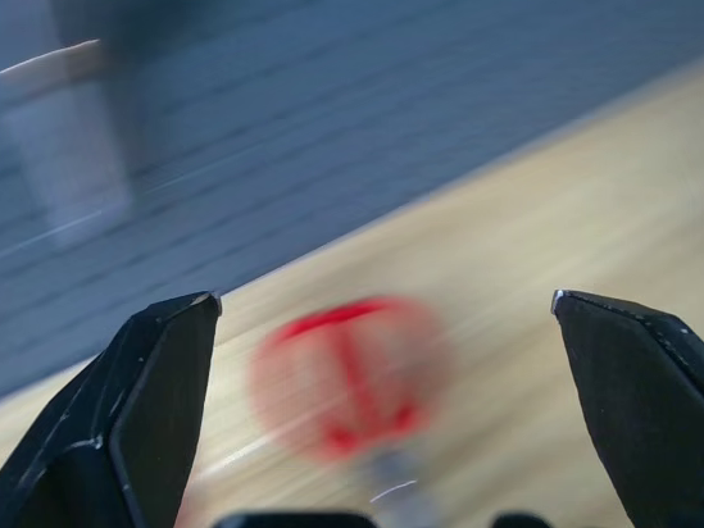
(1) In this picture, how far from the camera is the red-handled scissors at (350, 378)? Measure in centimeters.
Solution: 27.2 centimeters
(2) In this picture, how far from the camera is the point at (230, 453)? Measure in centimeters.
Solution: 25.8 centimeters
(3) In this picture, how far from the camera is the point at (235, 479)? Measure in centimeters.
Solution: 25.0 centimeters
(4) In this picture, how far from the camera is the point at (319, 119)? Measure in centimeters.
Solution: 26.0 centimeters
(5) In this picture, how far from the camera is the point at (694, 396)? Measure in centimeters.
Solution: 6.6 centimeters
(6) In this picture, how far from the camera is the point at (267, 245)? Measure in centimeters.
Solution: 31.3 centimeters
